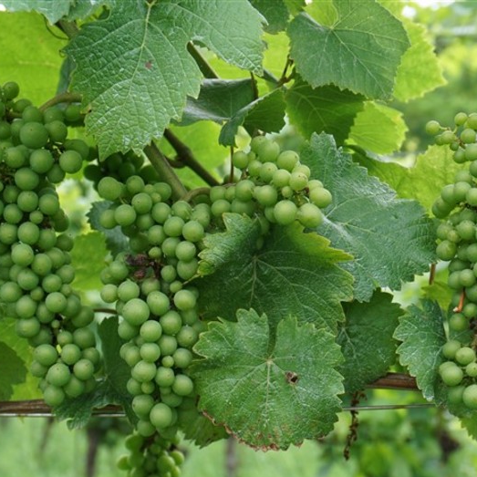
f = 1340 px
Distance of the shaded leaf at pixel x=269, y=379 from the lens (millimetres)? 691 millimetres.
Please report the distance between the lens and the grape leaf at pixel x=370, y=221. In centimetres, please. 72.5 centimetres.
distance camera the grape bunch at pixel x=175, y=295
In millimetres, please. 697 millimetres.
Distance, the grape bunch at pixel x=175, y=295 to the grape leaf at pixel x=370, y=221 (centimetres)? 11.5 centimetres.
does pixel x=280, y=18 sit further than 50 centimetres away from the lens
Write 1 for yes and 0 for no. 1
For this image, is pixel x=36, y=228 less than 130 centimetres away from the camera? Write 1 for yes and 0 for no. 1
